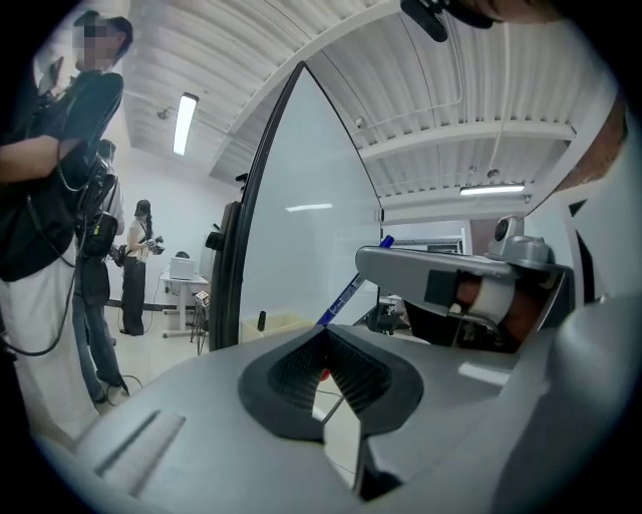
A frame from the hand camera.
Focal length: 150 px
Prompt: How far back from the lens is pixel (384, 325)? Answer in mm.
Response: 1814

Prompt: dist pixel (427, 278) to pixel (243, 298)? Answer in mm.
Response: 232

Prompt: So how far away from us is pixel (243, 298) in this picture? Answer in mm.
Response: 211

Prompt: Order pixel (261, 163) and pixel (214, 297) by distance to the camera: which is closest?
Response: pixel (214, 297)

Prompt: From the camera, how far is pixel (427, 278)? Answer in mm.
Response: 71

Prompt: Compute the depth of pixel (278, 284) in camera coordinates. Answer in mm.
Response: 278

